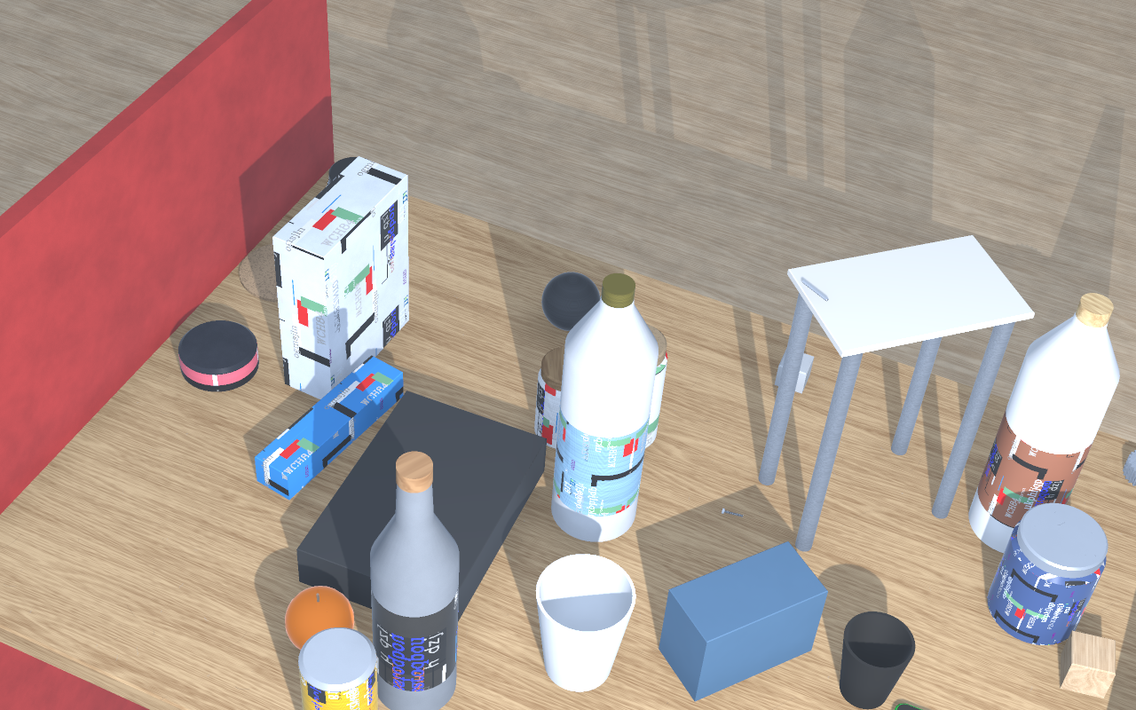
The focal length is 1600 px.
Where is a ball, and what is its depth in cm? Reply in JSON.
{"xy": [569, 299], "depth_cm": 180.5}
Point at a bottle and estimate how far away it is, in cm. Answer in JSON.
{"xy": [603, 416], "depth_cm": 150.2}
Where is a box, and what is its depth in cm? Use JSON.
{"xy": [464, 489], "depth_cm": 160.1}
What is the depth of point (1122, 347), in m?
2.862
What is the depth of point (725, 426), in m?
1.758
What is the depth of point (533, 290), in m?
1.899
